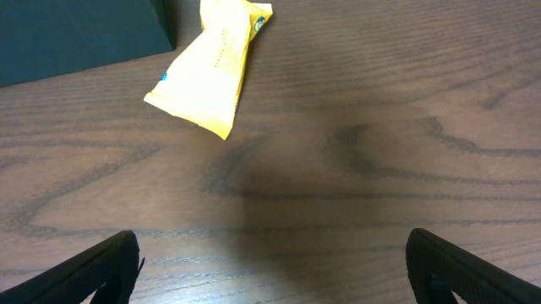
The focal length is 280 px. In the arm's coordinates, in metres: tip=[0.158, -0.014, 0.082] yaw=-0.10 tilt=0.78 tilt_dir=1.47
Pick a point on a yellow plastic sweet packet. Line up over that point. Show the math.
Yellow plastic sweet packet: at (196, 92)
Going straight down, the gripper lands at: (269, 252)
Gap right in the picture ≈ -0.053 m
Gap up in the picture ≈ 0.111 m
Picture right, in the arm's axes = (cos(yaw), sin(yaw)) = (cos(-0.10), sin(-0.10)) = (0.995, -0.100)
Picture up, in the arm's axes = (-sin(yaw), cos(yaw)) = (0.100, 0.995)
Move = gap right · picture right + gap up · picture up = -0.053 · (0.995, -0.100) + 0.111 · (0.100, 0.995) = (-0.042, 0.116) m
Target = tip + move = (0.158, -0.014) + (-0.042, 0.116) = (0.116, 0.102) m
Length of the move = √((-0.042)² + 0.116²) = 0.123 m
Already lined up (within 0.02 m)? 0.123 ≥ 0.02, so no
